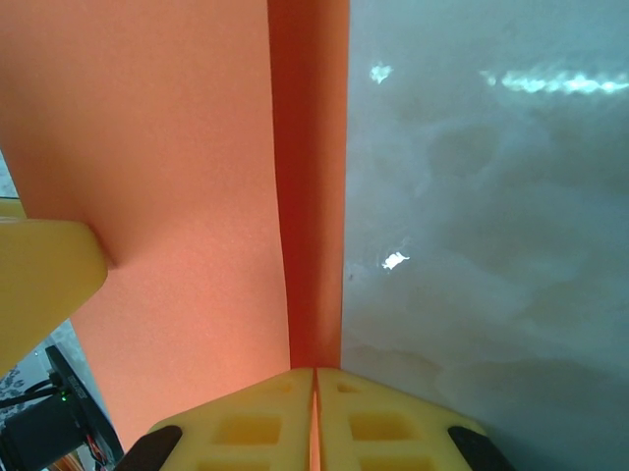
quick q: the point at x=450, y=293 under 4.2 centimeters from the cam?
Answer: no
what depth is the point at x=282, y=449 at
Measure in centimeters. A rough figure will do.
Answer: The point at x=282, y=449 sits about 6 centimeters away.
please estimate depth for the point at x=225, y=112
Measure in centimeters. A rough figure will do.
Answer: About 8 centimeters.
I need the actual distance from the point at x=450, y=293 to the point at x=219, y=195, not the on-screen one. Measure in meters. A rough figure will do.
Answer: Looks like 0.06 meters.
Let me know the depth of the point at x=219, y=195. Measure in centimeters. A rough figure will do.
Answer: The depth is 9 centimeters.
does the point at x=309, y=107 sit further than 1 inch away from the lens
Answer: yes
